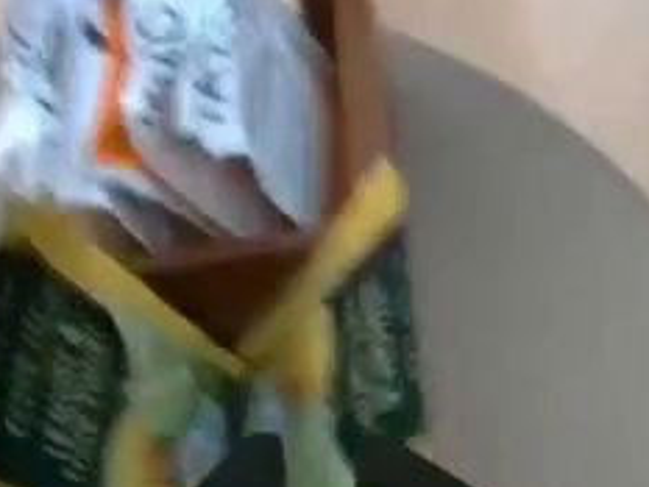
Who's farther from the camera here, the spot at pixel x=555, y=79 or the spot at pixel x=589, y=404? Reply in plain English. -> The spot at pixel x=555, y=79 is further.
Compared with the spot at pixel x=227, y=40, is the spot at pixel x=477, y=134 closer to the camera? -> No.
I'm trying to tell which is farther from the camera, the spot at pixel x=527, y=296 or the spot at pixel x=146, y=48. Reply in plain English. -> The spot at pixel x=527, y=296 is the more distant one.
